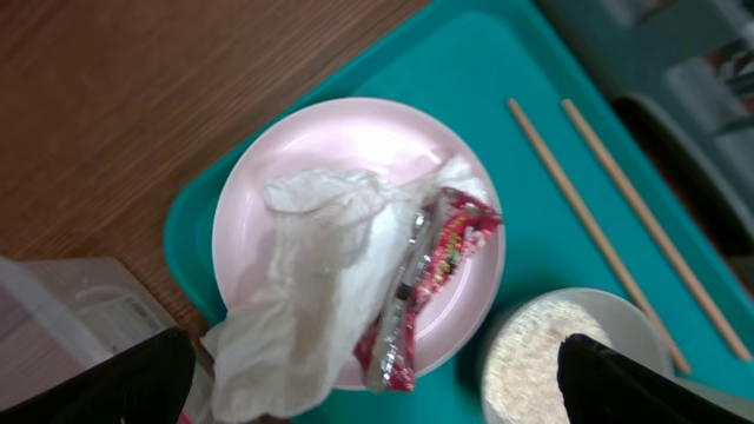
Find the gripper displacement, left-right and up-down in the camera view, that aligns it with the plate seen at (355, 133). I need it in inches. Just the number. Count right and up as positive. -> (-0.6, +0.3)
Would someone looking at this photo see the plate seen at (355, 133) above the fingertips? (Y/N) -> Y
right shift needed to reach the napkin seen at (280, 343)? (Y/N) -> N
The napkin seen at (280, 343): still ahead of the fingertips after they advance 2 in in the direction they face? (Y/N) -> Y
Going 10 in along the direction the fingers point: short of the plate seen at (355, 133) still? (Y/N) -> N
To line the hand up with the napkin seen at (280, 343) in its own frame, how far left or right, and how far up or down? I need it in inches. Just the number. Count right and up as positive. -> (-2.2, -3.7)
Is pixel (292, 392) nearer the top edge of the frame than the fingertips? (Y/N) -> N
